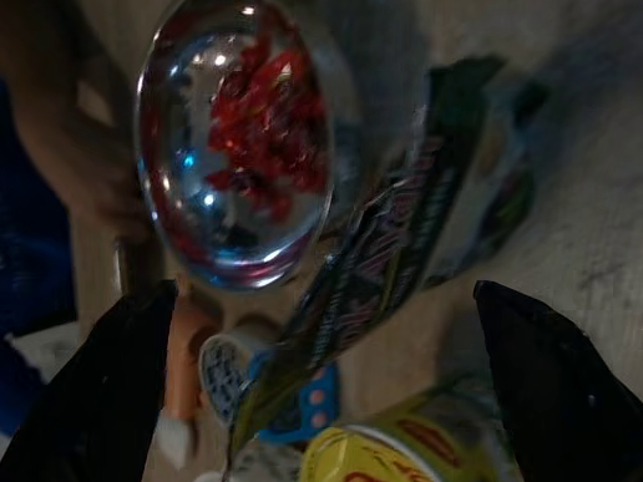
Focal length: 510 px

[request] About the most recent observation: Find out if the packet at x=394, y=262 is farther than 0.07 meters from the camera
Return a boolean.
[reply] true
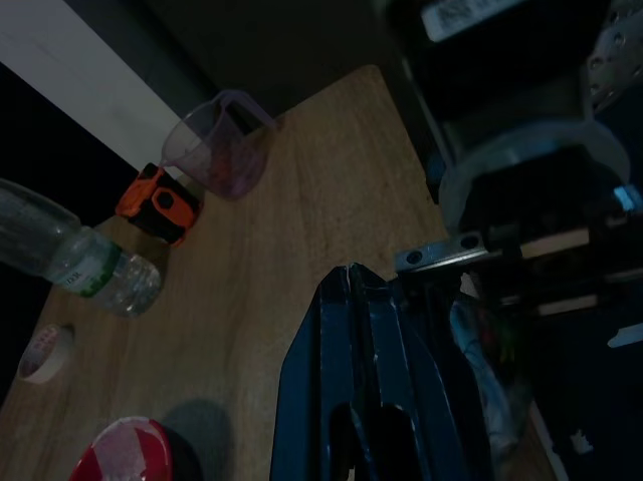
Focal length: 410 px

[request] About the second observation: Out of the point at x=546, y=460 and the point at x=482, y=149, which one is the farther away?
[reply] the point at x=546, y=460
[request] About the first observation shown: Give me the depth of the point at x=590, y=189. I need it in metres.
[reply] 0.214 meters
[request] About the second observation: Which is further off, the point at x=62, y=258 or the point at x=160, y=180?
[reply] the point at x=160, y=180
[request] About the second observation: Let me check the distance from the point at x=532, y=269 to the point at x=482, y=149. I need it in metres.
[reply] 0.041 meters
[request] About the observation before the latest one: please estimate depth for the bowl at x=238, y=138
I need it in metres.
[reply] 0.319 meters
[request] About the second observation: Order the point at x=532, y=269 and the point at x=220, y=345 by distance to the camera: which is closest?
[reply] the point at x=532, y=269
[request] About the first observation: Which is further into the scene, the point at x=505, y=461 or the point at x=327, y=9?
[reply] the point at x=327, y=9
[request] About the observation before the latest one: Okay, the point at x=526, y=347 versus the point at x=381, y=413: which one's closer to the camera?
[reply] the point at x=526, y=347
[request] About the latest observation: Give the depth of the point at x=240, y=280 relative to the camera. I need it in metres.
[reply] 0.446 meters
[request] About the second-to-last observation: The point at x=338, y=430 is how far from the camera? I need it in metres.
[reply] 0.205 meters
